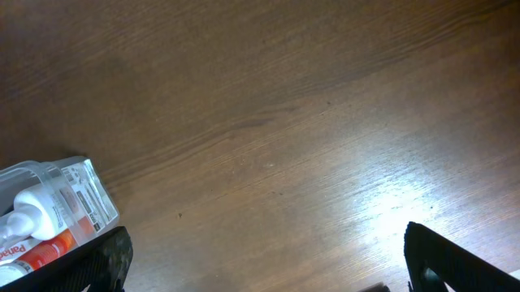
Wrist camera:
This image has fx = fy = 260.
Input: What's the approach distance from the fingertips to the white cap at 24,218?
a) 298 mm b) 142 mm c) 623 mm
Output: b
Input: The white cap at 24,218, left or right of the fingertips, and how much?
a) left 244 mm b) right 244 mm
Output: a
